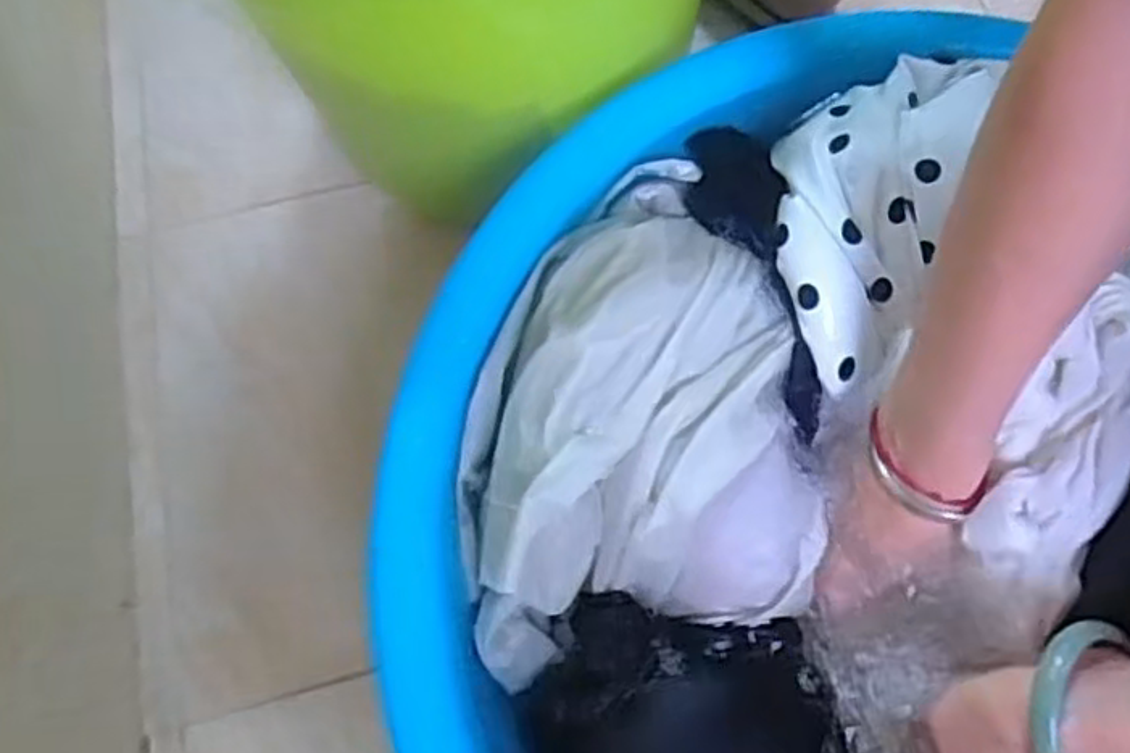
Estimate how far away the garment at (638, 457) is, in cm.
43.4
